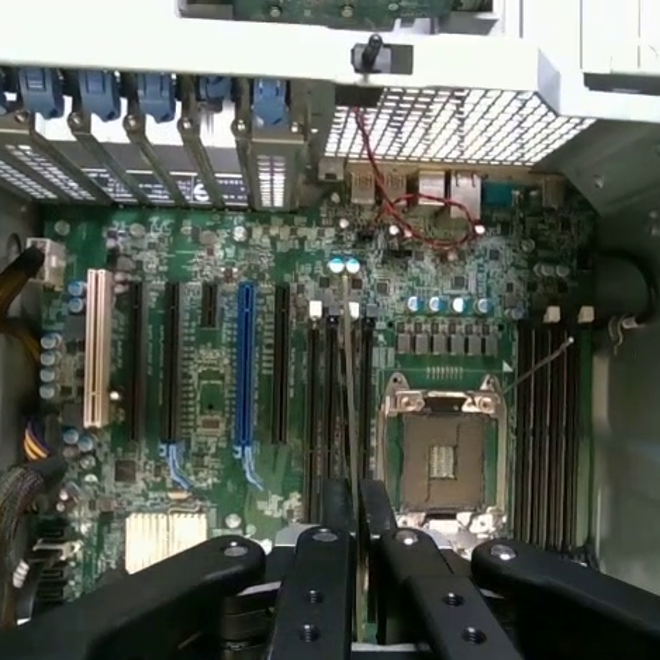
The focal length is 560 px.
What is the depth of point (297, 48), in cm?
17.1
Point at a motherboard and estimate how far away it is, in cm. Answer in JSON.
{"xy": [193, 373], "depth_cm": 32.1}
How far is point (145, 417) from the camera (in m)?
0.317
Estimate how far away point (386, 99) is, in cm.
21.7
